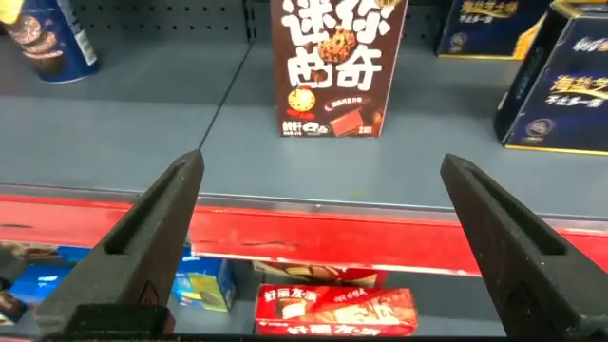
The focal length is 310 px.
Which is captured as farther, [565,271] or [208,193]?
[208,193]

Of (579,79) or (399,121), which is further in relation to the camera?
(399,121)

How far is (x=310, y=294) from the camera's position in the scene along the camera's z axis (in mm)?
501

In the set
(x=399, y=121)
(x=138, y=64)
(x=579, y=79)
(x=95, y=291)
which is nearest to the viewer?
(x=95, y=291)

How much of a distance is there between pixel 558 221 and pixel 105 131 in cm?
37.8

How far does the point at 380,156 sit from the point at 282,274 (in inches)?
16.38

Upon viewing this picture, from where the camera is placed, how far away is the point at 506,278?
8.5 cm

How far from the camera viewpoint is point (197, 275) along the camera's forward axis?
0.514 meters

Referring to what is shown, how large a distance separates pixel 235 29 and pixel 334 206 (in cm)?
32.4

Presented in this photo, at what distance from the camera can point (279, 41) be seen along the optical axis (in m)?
0.229

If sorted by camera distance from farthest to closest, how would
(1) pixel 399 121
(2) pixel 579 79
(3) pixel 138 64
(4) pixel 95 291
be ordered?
(3) pixel 138 64, (1) pixel 399 121, (2) pixel 579 79, (4) pixel 95 291

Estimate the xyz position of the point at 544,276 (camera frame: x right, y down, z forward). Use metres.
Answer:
(0.054, 0.024, 0.071)

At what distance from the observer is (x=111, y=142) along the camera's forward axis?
281 millimetres

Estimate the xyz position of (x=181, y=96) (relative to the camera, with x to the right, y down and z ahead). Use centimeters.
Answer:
(-13.0, -7.9, 33.3)

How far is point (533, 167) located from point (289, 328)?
0.390 metres

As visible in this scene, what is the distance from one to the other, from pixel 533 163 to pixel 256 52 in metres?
0.328

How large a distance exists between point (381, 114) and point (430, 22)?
241 millimetres

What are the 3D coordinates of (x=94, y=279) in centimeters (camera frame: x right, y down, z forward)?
(-4.6, 2.4, 6.8)

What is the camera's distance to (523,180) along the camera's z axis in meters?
0.246

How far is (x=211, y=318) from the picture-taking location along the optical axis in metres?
0.573

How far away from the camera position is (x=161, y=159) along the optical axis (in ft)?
0.865

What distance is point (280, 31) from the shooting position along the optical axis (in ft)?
0.738

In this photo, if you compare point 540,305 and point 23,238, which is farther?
point 23,238
